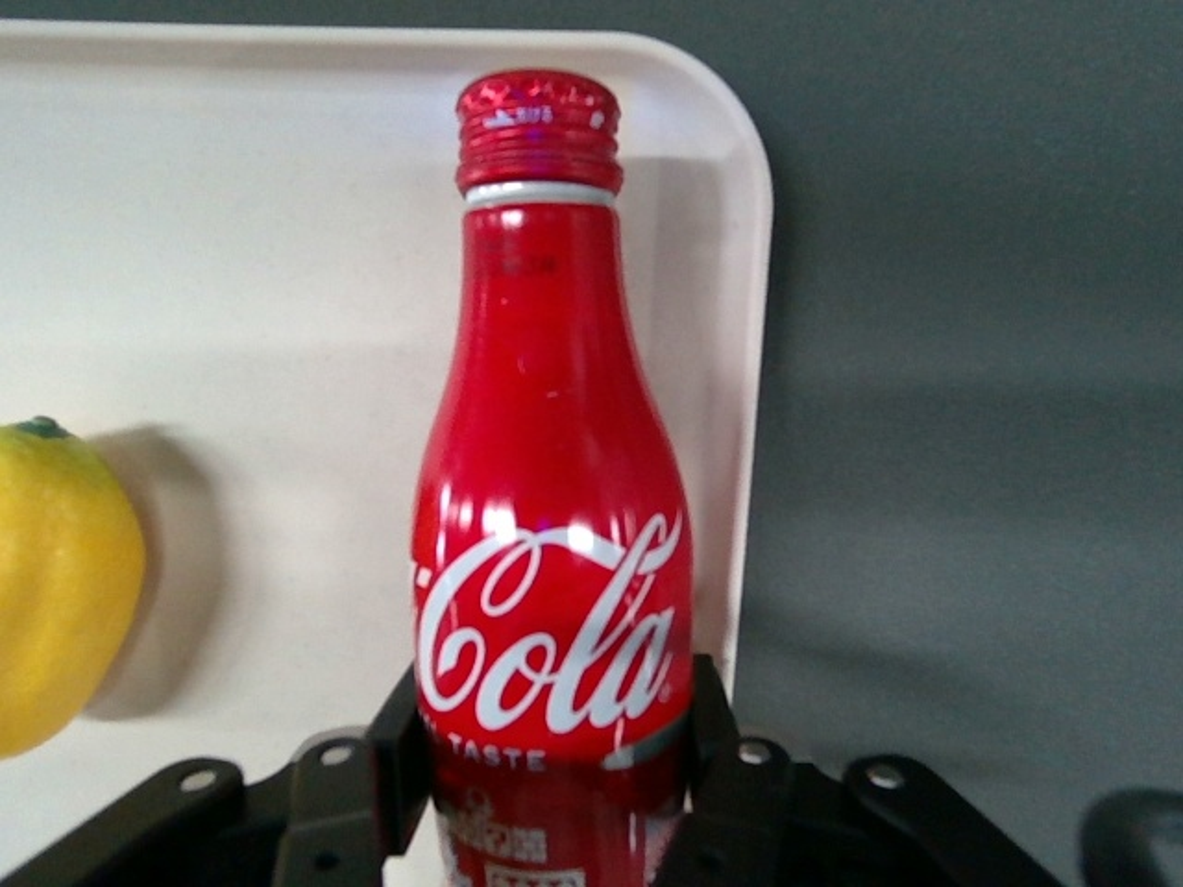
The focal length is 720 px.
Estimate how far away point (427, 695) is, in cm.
11.9
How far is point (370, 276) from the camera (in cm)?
16.6
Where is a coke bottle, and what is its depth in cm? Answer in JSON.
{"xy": [551, 518], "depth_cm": 10.7}
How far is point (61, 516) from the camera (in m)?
0.142
